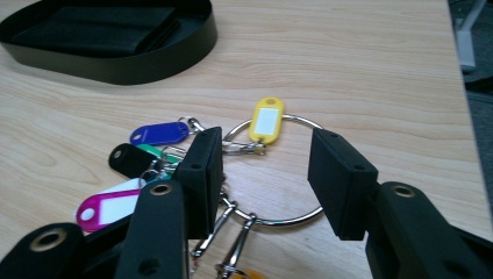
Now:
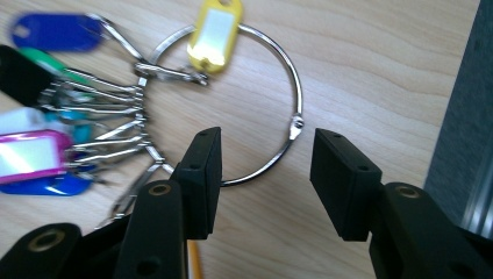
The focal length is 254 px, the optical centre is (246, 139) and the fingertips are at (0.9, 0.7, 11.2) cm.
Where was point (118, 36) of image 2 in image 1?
[200, 128]
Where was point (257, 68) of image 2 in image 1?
[300, 139]
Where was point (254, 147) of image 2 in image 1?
[308, 193]
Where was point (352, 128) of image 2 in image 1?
[394, 171]
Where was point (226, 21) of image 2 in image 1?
[273, 113]
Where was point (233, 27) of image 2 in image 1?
[278, 115]
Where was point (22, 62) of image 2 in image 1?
[136, 151]
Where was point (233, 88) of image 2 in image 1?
[284, 154]
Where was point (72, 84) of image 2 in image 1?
[168, 160]
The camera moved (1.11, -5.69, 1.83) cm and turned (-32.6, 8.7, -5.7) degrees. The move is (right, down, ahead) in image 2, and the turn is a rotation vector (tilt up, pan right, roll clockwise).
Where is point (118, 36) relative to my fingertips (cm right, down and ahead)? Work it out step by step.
Match in image 1: (200, 128)
Lens distortion: small
With the camera's turn undone = (200, 128) rotated by (32.6, -8.7, 5.7) degrees = (152, -53)
Parallax in y = -53 − 36 = -89 px
Pixels from centre = -53 − 139 = -192 px
Depth = (focal length × move down − pixels from centre × move ahead) ÷ parallax = (254 × (-5.69) − (-192) × 1.83) ÷ (-89) = (-1445.26 − (-351.36)) ÷ (-89) = -1093.9 ÷ (-89) = 12.3 cm
Right of the camera = (x − centre x) × depth ÷ focal length = (118 − 246) × 12.3 ÷ 254 = -6.2 cm
Down from the camera = (y − centre y) × depth ÷ focal length = (36 − 139) × 12.3 ÷ 254 = -5.0 cm
From the fingertips = (right, down, depth) − fingertips = (-6.2, -5.0, 12.3) − (0.9, 0.7, 11.2) = (-7.1, -5.7, 1.1) cm
Between the fingers? no
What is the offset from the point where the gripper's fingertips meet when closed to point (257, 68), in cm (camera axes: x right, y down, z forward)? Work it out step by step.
Match in image 1: (300, 139)
Lens distortion: small
With the camera's turn undone = (300, 139) rotated by (32.6, -8.7, 5.7) degrees = (273, -17)
Parallax in y = -17 − 68 = -85 px
Pixels from centre = -17 − 139 = -156 px
Depth = (focal length × move down − pixels from centre × move ahead) ÷ parallax = (254 × (-5.69) − (-156) × 1.83) ÷ (-85) = (-1445.26 − (-285.48)) ÷ (-85) = -1159.78 ÷ (-85) = 13.6 cm
Right of the camera = (x − centre x) × depth ÷ focal length = (257 − 246) × 13.6 ÷ 254 = 0.6 cm
Down from the camera = (y − centre y) × depth ÷ focal length = (68 − 139) × 13.6 ÷ 254 = -3.8 cm
From the fingertips = (right, down, depth) − fingertips = (0.6, -3.8, 13.6) − (0.9, 0.7, 11.2) = (-0.3, -4.5, 2.4) cm
Between the fingers? no
